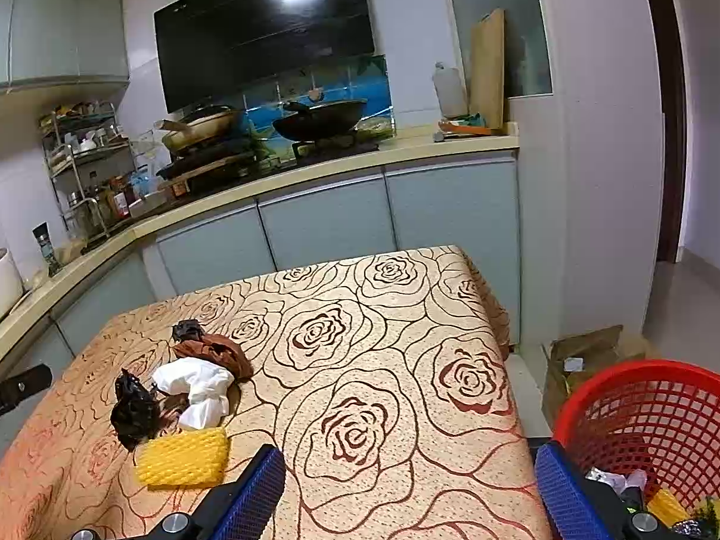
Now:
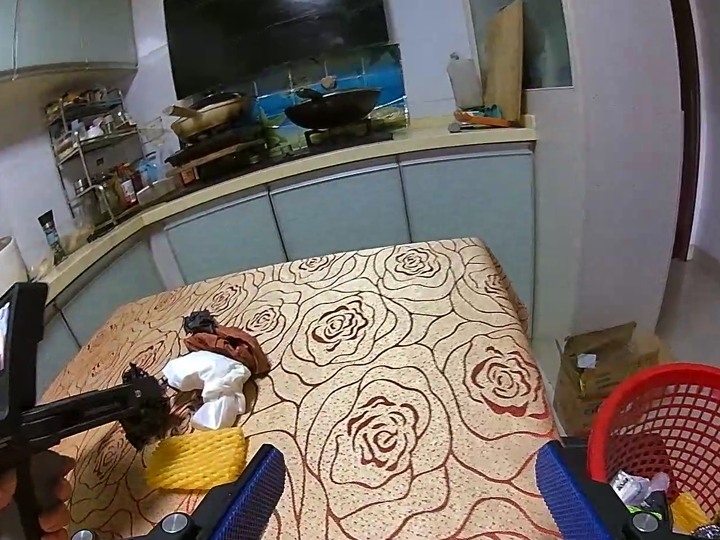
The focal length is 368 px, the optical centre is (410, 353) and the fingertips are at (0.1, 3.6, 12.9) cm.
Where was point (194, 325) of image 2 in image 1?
[182, 333]
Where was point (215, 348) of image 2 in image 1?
[201, 354]
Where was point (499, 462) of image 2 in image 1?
[462, 457]
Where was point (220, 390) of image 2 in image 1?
[205, 393]
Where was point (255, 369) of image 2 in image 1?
[238, 374]
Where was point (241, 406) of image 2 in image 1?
[224, 408]
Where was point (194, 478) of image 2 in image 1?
[180, 474]
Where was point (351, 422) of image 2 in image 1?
[325, 421]
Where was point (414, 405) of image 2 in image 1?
[384, 405]
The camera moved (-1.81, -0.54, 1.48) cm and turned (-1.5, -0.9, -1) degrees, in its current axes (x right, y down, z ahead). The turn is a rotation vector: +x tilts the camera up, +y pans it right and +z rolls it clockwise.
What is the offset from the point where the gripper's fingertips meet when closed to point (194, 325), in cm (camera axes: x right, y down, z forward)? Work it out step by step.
In image 1: (182, 333)
Lens distortion: too large to triangulate
Depth ~ 28.8 cm
Right of the camera ~ -19.4 cm
Down from the camera ~ -2.4 cm
From the fingertips = (right, down, depth) - fingertips = (-19.4, -2.4, 28.8) - (0.1, 3.6, 12.9) = (-19.5, -6.0, 15.9) cm
Would closing now pinch that exact spot? no
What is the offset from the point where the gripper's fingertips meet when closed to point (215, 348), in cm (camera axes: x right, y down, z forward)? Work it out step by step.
In image 1: (201, 354)
Lens distortion: too large to triangulate
Depth ~ 28.0 cm
Right of the camera ~ -16.5 cm
Down from the camera ~ -0.4 cm
From the fingertips = (right, down, depth) - fingertips = (-16.5, -0.4, 28.0) - (0.1, 3.6, 12.9) = (-16.6, -4.0, 15.1) cm
Would closing now pinch that exact spot? no
